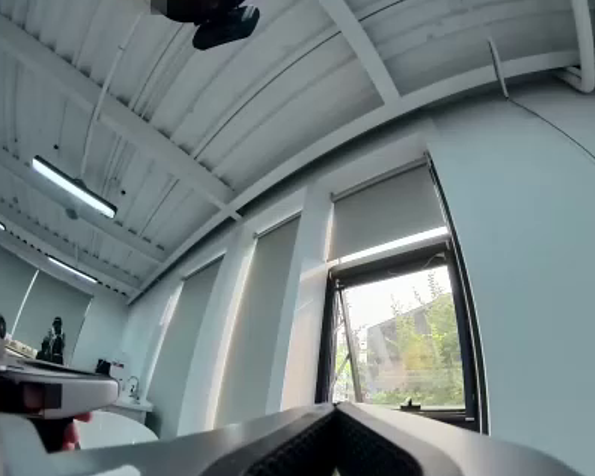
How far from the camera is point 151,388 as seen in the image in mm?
2293

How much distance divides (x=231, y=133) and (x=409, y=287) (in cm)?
180.7

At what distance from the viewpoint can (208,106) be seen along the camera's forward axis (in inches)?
68.74

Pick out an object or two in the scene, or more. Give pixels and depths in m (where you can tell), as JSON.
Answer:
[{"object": "panel", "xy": [382, 217], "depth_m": 1.311}, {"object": "window", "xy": [404, 334]}]

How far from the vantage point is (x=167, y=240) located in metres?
3.298

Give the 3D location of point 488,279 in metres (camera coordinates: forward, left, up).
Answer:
(0.531, -0.572, -0.099)

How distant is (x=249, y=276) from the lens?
6.454 ft

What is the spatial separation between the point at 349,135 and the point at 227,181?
4.293ft

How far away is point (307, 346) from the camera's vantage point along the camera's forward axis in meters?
1.010

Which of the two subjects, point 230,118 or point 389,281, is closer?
point 389,281

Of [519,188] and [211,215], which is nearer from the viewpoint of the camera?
[519,188]

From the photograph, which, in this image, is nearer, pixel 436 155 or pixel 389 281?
pixel 436 155

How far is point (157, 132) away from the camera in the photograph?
1.943m

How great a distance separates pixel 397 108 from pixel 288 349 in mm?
1511

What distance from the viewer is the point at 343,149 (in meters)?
1.730

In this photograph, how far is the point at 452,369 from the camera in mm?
819

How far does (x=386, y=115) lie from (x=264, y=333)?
63.48 inches

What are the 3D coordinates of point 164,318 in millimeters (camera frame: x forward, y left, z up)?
(2895, 1904, -1034)
